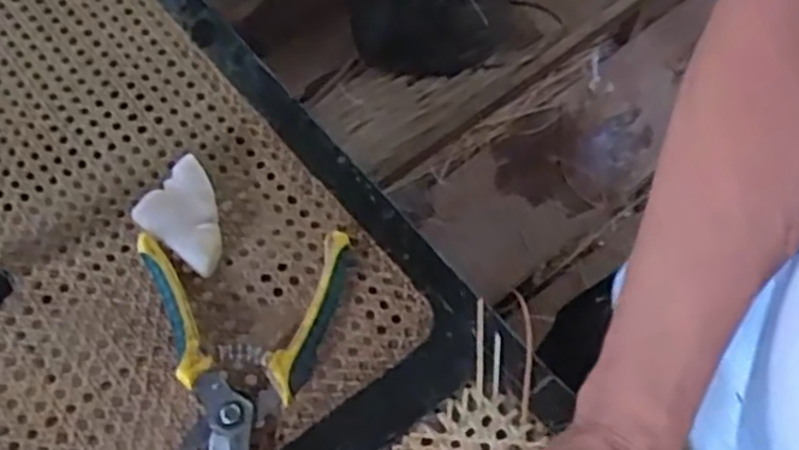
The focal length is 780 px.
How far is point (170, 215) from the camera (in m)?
0.509
